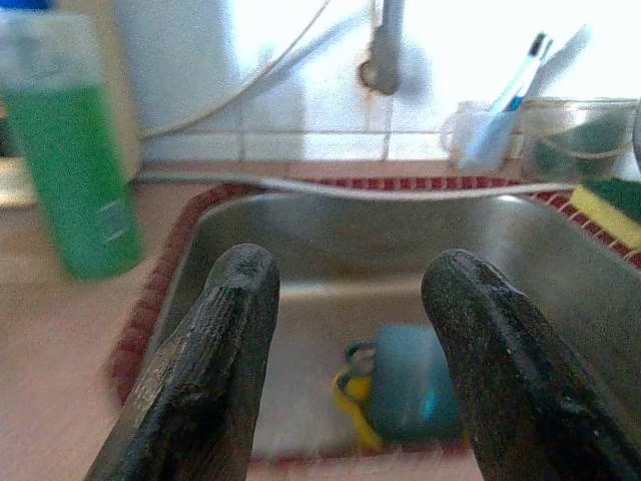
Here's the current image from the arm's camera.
camera range to the toothbrush at x=490, y=124 (metres) ... 0.465
depth to the tap pipe at x=386, y=45 (metres) ... 0.403
farthest of the spot at pixel x=133, y=131 and the spot at pixel x=146, y=320 ... spot at pixel x=133, y=131
point-to-point distance the spot at pixel x=88, y=370–the tap pipe at x=386, y=45 (metres) ... 0.373
